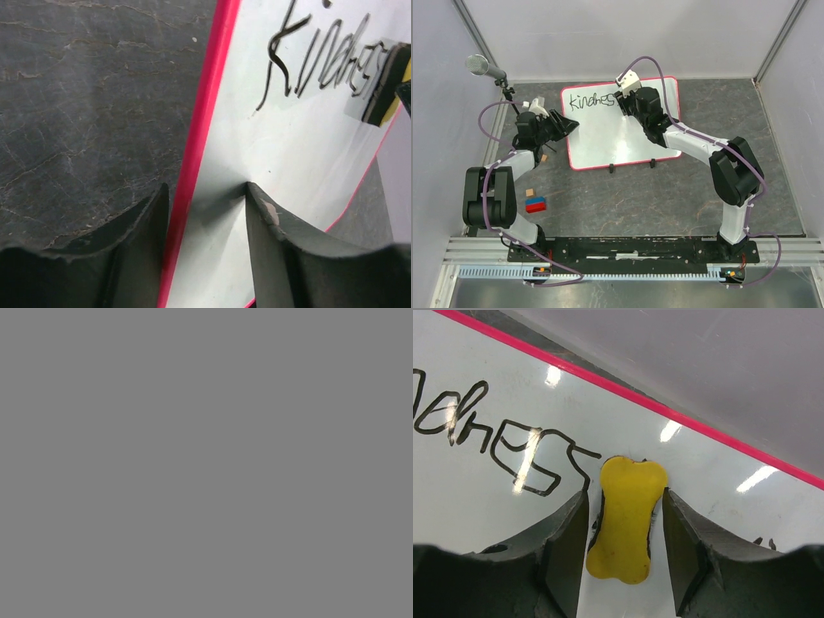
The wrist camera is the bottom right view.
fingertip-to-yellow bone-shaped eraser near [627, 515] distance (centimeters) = 1
